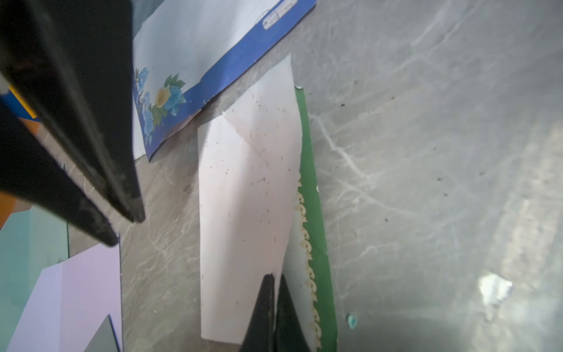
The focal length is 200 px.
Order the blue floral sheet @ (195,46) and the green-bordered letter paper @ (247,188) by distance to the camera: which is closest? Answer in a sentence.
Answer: Between the green-bordered letter paper @ (247,188) and the blue floral sheet @ (195,46), the nearer to the camera turns out to be the green-bordered letter paper.
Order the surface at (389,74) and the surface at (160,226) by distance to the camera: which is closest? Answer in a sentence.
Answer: Between the surface at (160,226) and the surface at (389,74), the nearer to the camera turns out to be the surface at (389,74).
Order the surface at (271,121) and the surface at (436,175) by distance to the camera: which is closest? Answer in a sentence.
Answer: Between the surface at (436,175) and the surface at (271,121), the nearer to the camera turns out to be the surface at (436,175).
